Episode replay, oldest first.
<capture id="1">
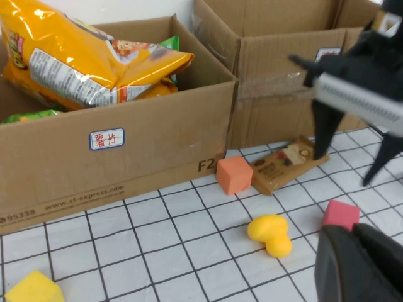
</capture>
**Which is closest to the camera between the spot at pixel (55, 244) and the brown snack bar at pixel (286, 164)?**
spot at pixel (55, 244)

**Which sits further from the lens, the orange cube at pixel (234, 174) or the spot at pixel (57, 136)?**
orange cube at pixel (234, 174)

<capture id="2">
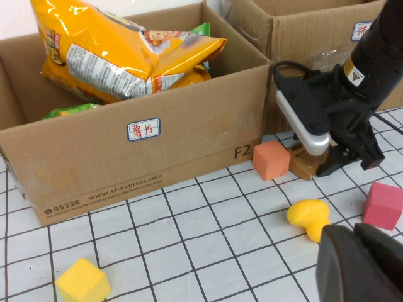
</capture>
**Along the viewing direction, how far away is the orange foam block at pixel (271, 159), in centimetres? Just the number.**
50.1

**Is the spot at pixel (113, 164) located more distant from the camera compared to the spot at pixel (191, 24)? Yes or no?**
no

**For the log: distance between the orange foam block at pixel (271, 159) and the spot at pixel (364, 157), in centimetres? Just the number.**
11.1

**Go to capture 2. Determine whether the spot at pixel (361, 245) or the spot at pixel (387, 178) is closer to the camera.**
spot at pixel (361, 245)

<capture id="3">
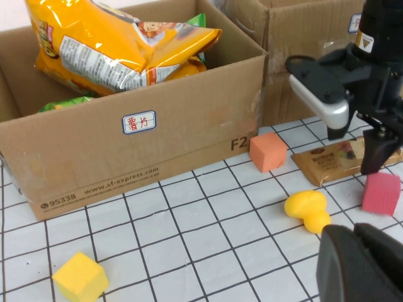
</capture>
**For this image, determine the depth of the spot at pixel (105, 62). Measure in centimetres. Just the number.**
37.3

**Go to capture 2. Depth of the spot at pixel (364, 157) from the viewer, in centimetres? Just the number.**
44.6

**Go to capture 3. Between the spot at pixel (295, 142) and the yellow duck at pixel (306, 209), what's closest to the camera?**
yellow duck at pixel (306, 209)

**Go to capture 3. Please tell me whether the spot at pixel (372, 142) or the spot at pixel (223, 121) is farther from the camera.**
spot at pixel (223, 121)

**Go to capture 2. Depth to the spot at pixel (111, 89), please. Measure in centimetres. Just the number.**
38.8

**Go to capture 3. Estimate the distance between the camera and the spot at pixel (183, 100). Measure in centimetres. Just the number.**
42.9

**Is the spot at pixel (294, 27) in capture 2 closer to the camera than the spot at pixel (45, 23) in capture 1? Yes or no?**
no

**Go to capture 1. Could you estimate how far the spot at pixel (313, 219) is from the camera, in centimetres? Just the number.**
49.7

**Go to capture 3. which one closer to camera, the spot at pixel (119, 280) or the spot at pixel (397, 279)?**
spot at pixel (397, 279)

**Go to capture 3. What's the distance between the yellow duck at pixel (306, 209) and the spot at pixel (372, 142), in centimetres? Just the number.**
10.1

